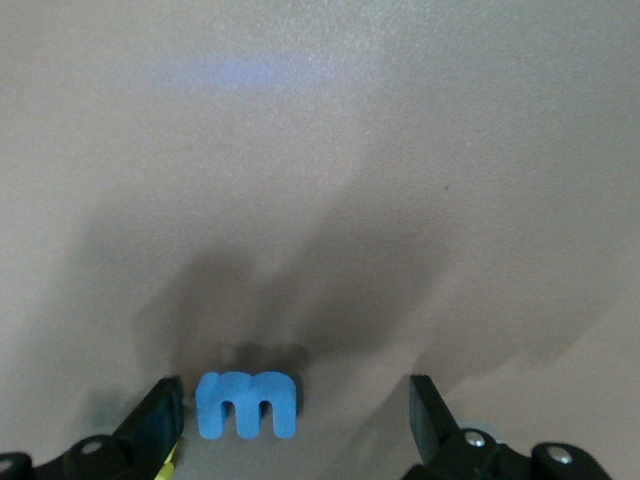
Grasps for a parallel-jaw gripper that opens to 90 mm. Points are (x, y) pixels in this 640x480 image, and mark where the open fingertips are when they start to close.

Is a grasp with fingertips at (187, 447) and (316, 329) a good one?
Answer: No

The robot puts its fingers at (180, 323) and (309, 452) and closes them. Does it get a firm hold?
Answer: No

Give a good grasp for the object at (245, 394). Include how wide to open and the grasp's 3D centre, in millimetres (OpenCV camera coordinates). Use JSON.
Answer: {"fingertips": [[246, 346], [252, 449]], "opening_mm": 46, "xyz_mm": [-28, 60, 147]}

